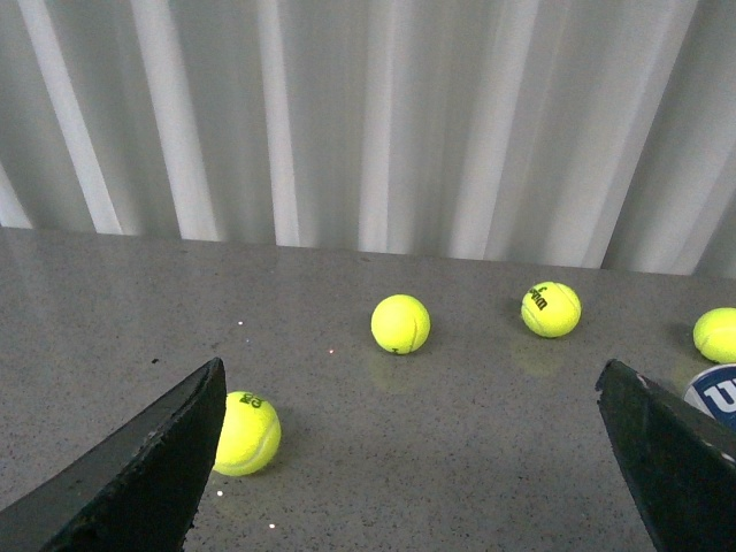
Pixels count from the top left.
- Tell me the horizontal and vertical moves to align the end effector with the can.
- 26.9 centimetres right and 18.9 centimetres down, then it's aligned.
- How far back from the lens is the can?
- That's 36.7 centimetres.
